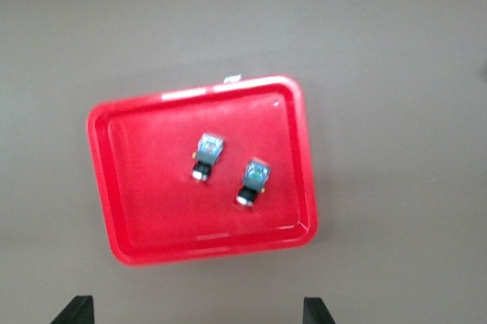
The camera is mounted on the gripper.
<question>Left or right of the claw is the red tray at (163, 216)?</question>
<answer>Left.</answer>
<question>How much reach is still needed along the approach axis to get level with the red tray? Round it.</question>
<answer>42 cm.</answer>
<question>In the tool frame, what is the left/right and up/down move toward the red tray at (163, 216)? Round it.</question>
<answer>Left: 9 cm; down: 5 cm.</answer>
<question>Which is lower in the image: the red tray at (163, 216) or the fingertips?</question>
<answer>The fingertips.</answer>
